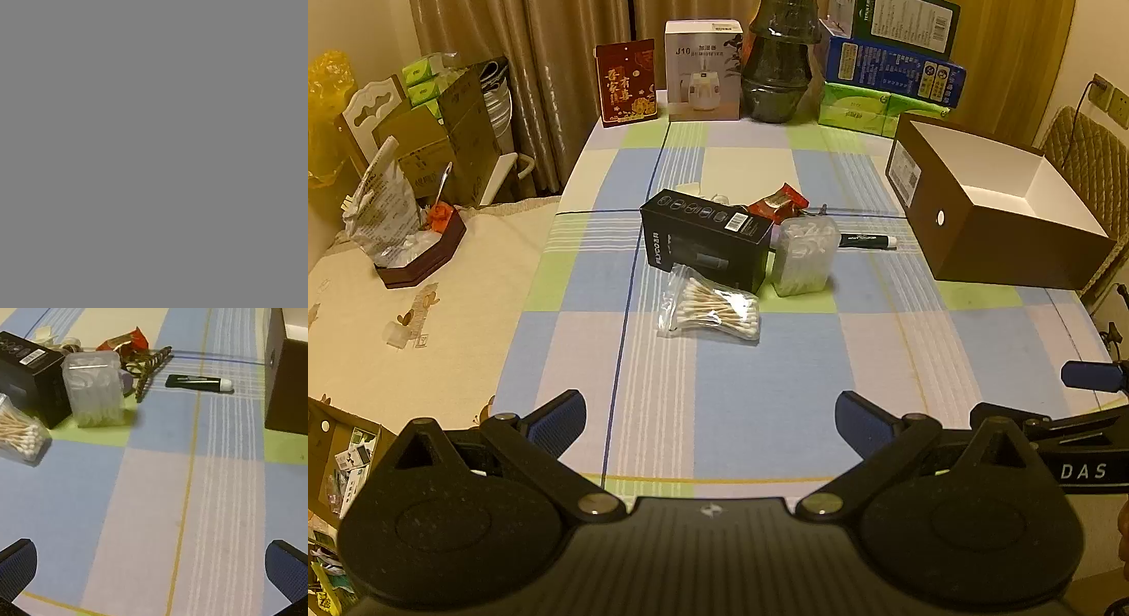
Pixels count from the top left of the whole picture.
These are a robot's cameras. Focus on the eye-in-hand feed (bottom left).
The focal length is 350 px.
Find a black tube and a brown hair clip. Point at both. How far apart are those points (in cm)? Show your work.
Black tube: at (199, 382), depth: about 41.0 cm
Brown hair clip: at (150, 367), depth: about 43.1 cm
Difference across the image: about 6.3 cm
Depth difference = 43.1 - 41.0 = 2.1 cm
Straight-line distance = sqrt(difference across the image^2 + depth difference^2) = sqrt(6.3^2 + 2.1^2) = 6.6 cm
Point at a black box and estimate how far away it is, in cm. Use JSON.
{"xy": [24, 376], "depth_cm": 33.8}
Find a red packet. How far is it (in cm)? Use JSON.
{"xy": [127, 341], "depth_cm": 44.7}
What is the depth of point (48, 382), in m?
0.343
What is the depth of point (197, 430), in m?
0.372
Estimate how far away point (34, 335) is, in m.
0.515
